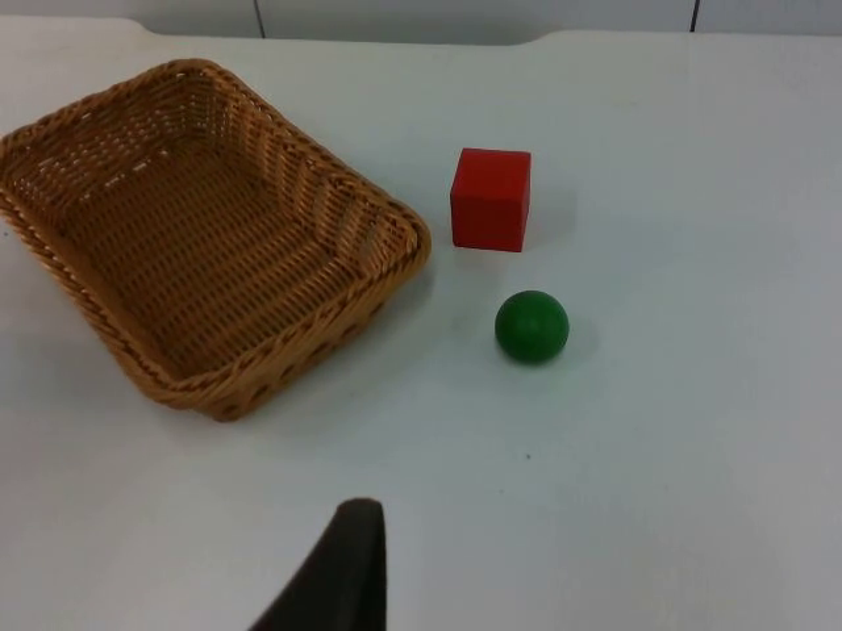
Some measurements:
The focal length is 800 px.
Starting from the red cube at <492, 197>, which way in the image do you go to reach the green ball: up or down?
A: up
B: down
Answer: B
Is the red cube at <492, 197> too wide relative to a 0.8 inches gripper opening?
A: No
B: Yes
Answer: B
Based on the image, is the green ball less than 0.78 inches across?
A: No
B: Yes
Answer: A
